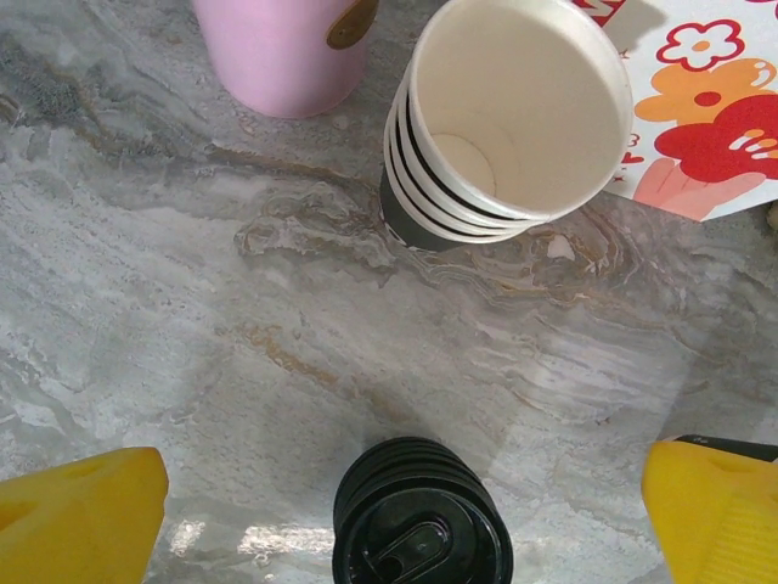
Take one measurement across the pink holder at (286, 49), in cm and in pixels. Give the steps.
Real size ≈ 9.3 cm
Edges: (210, 59), (365, 59)
Apparent size = 365 - 210 = 155 px
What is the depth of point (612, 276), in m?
0.351
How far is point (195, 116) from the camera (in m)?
0.310
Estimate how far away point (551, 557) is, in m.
0.323
